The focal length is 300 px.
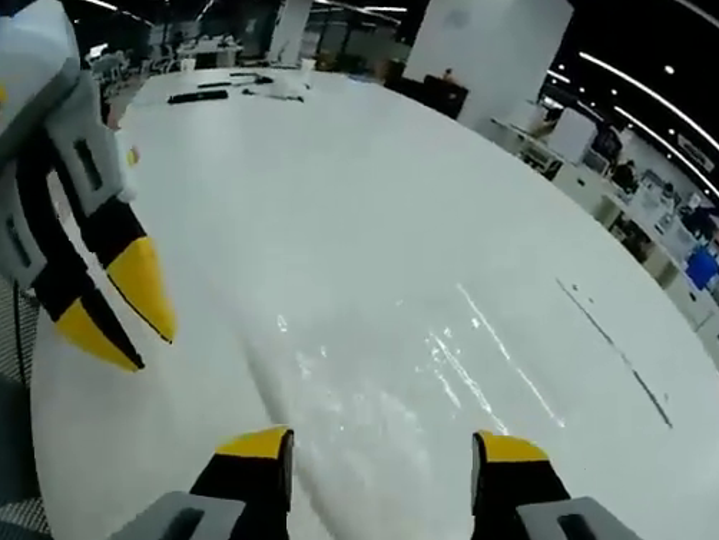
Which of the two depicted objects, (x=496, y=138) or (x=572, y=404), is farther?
(x=496, y=138)

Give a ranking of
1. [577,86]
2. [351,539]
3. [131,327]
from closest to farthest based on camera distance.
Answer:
[351,539] < [131,327] < [577,86]

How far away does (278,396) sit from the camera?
0.557 ft

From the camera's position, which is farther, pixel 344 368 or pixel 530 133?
pixel 530 133

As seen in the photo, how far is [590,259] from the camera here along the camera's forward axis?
1.566 ft

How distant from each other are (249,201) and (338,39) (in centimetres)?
588.6

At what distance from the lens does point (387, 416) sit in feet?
0.580

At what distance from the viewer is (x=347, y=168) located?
43.6 centimetres

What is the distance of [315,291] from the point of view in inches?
9.54

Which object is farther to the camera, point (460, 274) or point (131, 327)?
point (460, 274)

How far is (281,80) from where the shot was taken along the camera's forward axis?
0.709 meters

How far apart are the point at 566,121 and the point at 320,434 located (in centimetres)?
239.4

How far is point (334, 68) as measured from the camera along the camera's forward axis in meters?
4.738

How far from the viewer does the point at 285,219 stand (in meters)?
0.303

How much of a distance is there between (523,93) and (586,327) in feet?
9.062

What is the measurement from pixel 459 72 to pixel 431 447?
266.8 cm

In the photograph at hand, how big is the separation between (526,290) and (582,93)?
5824 mm

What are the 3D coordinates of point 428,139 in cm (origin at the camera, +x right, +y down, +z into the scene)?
(17.5, -34.1, 72.0)

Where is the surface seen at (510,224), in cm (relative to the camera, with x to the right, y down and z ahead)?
(25.0, -8.0, 45.7)

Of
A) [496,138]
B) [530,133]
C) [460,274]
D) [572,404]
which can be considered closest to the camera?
[572,404]

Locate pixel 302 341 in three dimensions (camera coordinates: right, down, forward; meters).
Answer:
(-0.040, 0.050, 0.204)

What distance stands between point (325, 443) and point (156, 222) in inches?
10.13

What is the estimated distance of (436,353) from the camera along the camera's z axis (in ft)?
0.737
